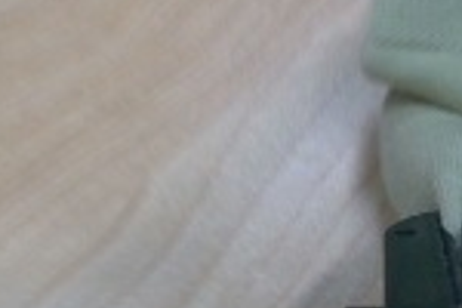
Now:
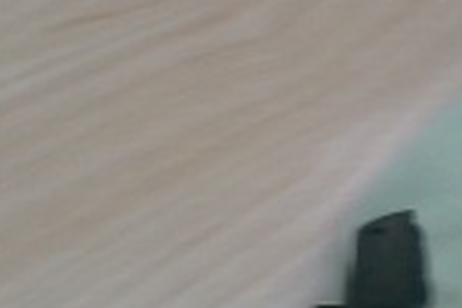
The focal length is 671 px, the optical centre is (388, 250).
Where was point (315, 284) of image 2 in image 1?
out of view
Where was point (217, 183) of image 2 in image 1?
out of view
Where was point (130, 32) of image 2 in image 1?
out of view
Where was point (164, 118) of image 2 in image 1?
out of view
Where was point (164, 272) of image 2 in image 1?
out of view
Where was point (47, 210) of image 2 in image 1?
out of view
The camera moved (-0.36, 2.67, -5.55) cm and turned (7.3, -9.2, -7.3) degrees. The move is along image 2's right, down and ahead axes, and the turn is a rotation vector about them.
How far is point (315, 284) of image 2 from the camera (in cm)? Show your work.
In image 1: out of view, so can't triangulate
Depth ~ 16.7 cm
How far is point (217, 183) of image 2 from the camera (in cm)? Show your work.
In image 1: out of view, so can't triangulate
Depth ~ 18.3 cm
